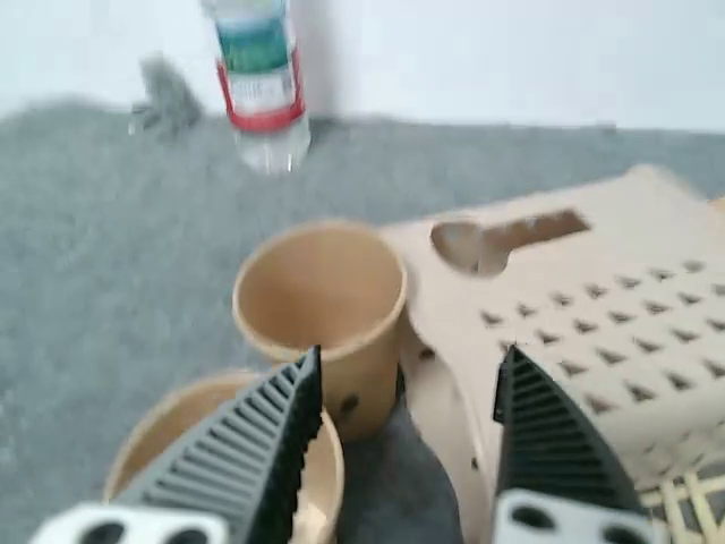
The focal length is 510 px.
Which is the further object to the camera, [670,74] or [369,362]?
[670,74]

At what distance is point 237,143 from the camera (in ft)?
1.279

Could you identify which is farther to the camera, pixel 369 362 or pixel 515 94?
pixel 515 94

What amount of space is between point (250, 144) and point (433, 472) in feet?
0.852

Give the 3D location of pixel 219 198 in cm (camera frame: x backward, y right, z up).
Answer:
(-36.6, -9.4, 4.8)

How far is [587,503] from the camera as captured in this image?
7.7 cm

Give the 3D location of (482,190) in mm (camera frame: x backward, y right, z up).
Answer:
(-346, 88, 51)

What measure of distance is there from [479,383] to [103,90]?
44.1 cm

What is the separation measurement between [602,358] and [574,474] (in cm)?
9.5

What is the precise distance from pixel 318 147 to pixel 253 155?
0.172 ft

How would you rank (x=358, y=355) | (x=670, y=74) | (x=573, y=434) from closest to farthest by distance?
(x=573, y=434)
(x=358, y=355)
(x=670, y=74)

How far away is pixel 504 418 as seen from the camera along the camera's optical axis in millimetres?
99

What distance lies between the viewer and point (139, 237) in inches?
13.51

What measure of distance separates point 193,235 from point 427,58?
22.0 centimetres

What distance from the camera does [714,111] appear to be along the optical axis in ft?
1.235

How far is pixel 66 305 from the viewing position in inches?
11.96

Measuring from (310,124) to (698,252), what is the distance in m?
0.306

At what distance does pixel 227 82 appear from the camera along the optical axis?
13.82 inches

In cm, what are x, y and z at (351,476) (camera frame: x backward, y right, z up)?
(-22.5, 0.0, -9.1)

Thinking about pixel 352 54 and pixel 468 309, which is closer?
pixel 468 309

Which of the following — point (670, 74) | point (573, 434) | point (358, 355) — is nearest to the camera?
point (573, 434)

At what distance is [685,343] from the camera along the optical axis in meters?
0.170

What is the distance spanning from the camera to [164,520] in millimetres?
72
